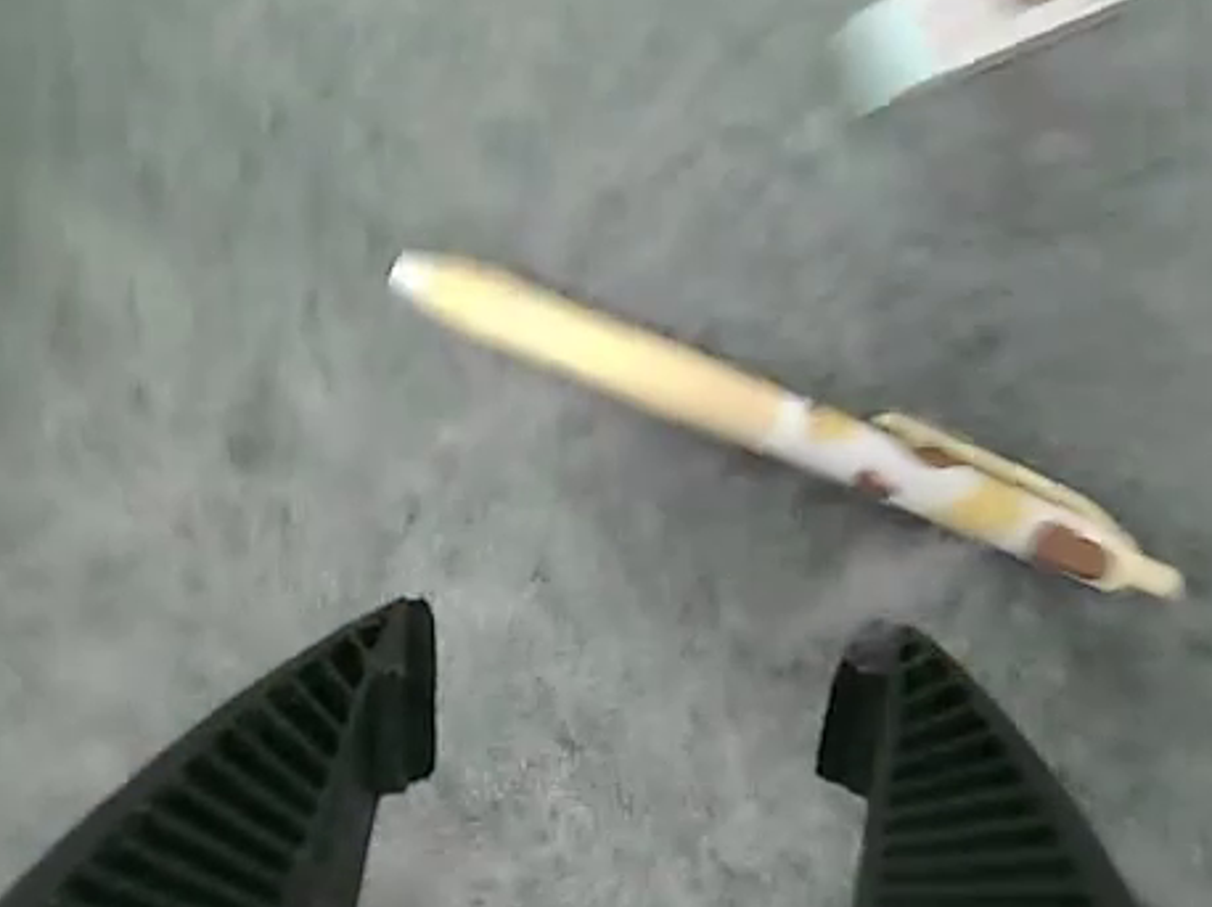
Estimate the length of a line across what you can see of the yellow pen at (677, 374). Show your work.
True size ≈ 15.1 cm
Opposite edges: (395, 263), (1182, 574)
Apparent size = √((1182 − 395)² + (574 − 263)²) = 846 px
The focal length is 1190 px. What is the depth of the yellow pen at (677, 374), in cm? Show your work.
Depth = focal length × true size ÷ apparent size = 1190 × 15.1 ÷ 846 = 21.2 cm
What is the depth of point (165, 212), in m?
0.203
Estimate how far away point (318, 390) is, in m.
0.203
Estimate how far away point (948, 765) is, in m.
0.104
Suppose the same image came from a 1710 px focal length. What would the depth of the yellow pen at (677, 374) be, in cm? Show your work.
Depth = focal length × true size ÷ apparent size = 1710 × 15.1 ÷ 846 = 30.5 cm
